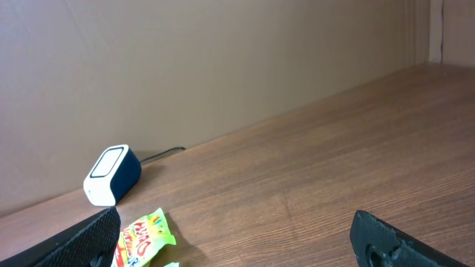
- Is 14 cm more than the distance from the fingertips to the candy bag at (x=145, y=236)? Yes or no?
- no
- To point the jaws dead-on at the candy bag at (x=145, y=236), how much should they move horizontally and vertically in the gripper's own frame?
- 12.9 cm to the left; 20.7 cm down
